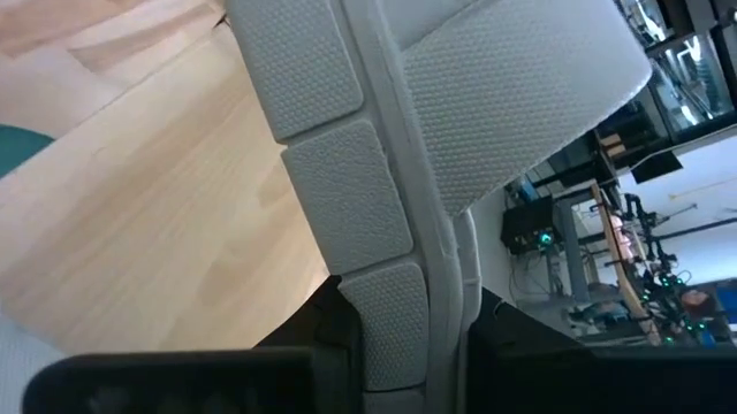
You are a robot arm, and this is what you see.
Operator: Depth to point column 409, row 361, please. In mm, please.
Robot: 74 mm
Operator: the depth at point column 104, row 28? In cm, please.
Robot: 42.0 cm
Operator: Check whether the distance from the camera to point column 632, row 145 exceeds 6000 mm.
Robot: no
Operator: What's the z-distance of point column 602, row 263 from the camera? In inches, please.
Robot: 121.9 in
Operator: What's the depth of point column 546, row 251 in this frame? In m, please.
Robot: 3.353 m
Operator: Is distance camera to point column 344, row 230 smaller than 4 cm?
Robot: no
